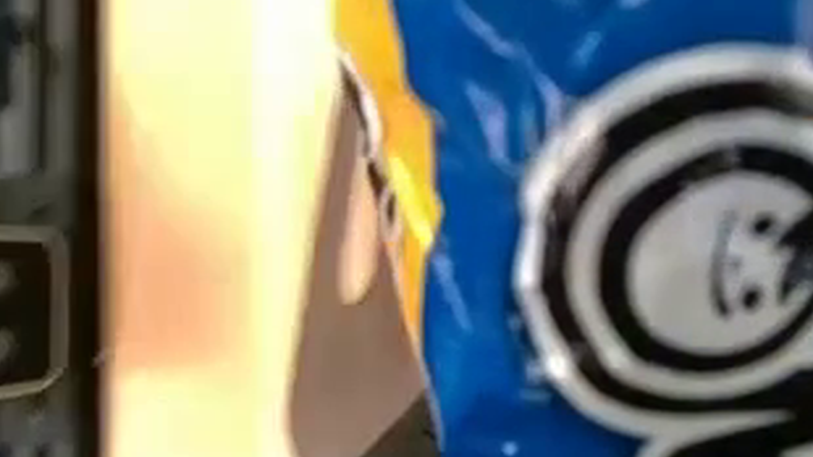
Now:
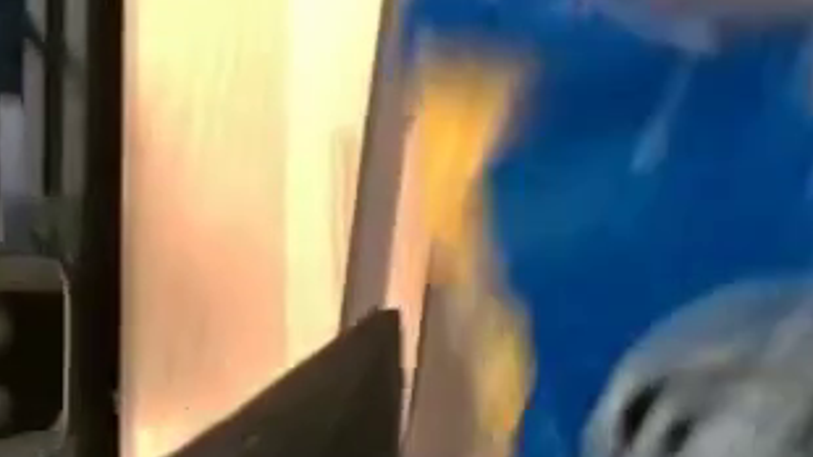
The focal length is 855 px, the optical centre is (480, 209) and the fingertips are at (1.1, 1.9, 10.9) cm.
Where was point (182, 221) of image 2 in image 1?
[159, 197]
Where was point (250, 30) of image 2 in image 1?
[220, 34]
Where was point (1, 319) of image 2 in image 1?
[4, 276]
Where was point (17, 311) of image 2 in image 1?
[17, 270]
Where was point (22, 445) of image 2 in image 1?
[22, 388]
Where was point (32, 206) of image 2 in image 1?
[25, 184]
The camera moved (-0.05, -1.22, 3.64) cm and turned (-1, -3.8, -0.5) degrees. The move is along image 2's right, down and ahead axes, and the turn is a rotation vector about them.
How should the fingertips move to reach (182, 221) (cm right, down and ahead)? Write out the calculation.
In image 1: (159, 197)
Lens distortion: small
With the camera's turn undone = (159, 197) rotated by (1, 3.8, 0.5) degrees = (222, 180)
Disparity in y = 180 - 221 = -41 px
Pixels from centre = 180 - 209 = -29 px
Depth = (focal length × move down - pixels from centre × move ahead) / disparity = (855 × (-1.22) - (-29) × 3.64) / (-41) = (-1043.1 - (-105.56)) / (-41) = -937.54 / (-41) = 22.9 cm
Right of the camera = (x - centre x) × depth / focal length = (182 - 480) × 22.9 / 855 = -8.0 cm
Down from the camera = (y - centre y) × depth / focal length = (221 - 209) × 22.9 / 855 = 0.3 cm
From the fingertips = (right, down, depth) - fingertips = (-8.0, 0.3, 22.9) - (1.1, 1.9, 10.9) = (-9.1, -1.6, 12.0) cm
Between the fingers? no
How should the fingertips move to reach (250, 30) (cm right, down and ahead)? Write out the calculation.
In image 1: (220, 34)
Lens distortion: small
With the camera's turn undone = (220, 34) rotated by (1, 3.8, 0.5) degrees = (282, 20)
Disparity in x = 282 - 250 = 32 px
Pixels from centre = 282 - 480 = -198 px
Depth = (focal length × move right - pixels from centre × move ahead) / disparity = (855 × (-0.05) - (-198) × 3.64) / 32 = (-42.75 - (-720.72)) / 32 = 677.97 / 32 = 21.2 cm
Right of the camera = (x - centre x) × depth / focal length = (250 - 480) × 21.2 / 855 = -5.7 cm
Down from the camera = (y - centre y) × depth / focal length = (30 - 209) × 21.2 / 855 = -4.4 cm
From the fingertips = (right, down, depth) - fingertips = (-5.7, -4.4, 21.2) - (1.1, 1.9, 10.9) = (-6.8, -6.3, 10.3) cm
Between the fingers? no
